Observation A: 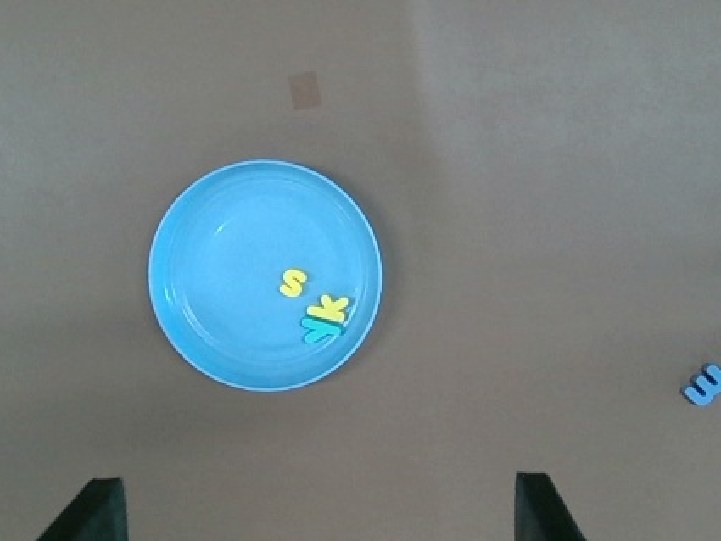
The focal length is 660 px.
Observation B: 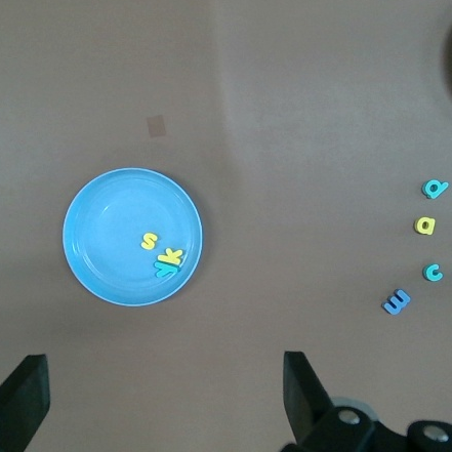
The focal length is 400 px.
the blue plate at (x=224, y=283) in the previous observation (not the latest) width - 197 millimeters.
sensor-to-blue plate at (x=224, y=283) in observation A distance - 575 millimeters.
